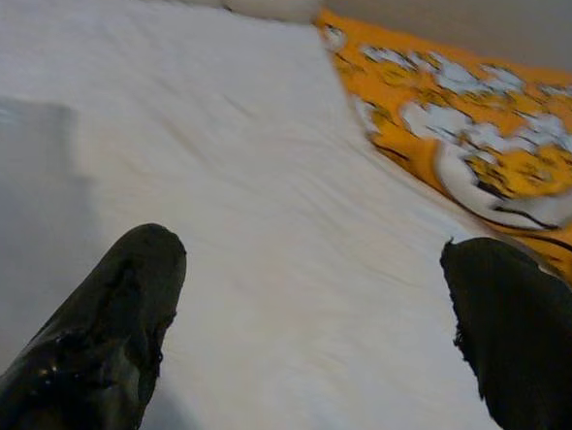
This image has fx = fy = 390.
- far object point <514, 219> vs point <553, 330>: point <514, 219>
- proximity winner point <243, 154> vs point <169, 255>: point <169, 255>
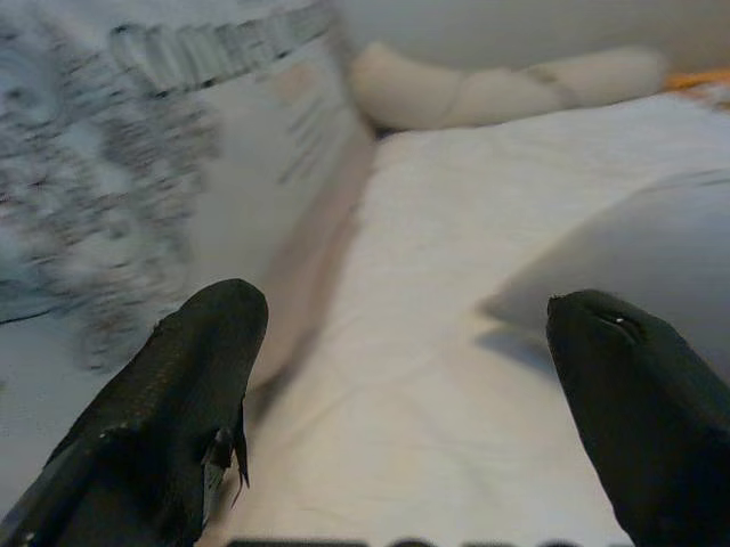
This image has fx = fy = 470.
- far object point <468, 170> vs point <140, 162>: point <468, 170>
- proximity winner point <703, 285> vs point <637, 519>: point <637, 519>
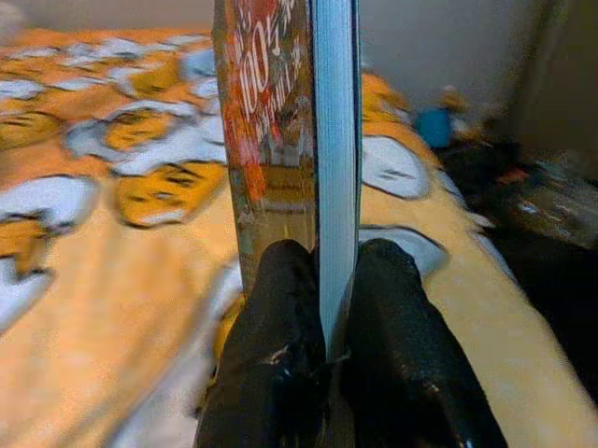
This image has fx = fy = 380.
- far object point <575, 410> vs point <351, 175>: point <575, 410>
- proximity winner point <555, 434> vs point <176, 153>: point <555, 434>
